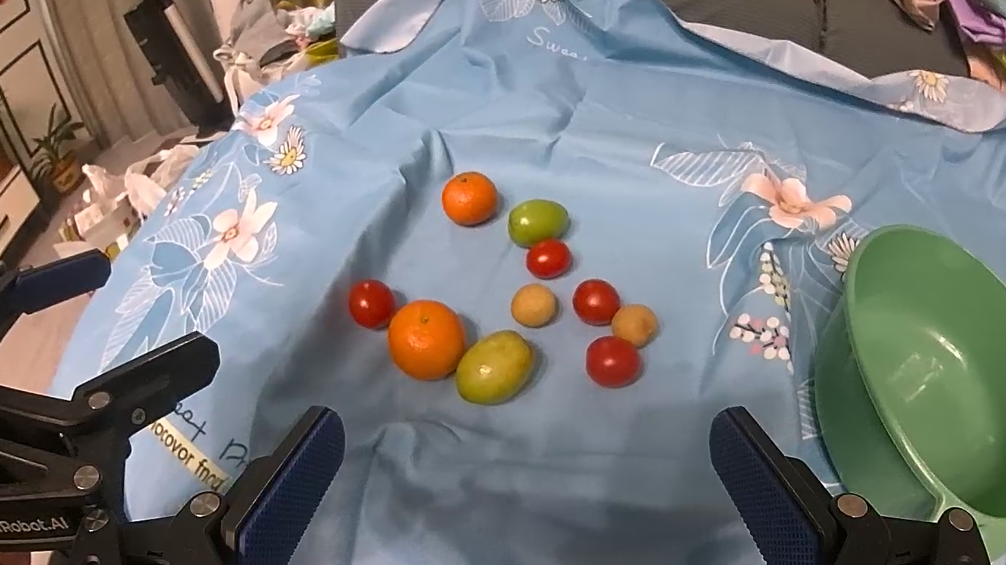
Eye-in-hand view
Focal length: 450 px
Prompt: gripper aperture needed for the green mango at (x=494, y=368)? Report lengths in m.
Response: 0.045 m

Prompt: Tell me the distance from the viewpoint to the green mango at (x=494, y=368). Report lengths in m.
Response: 0.228 m

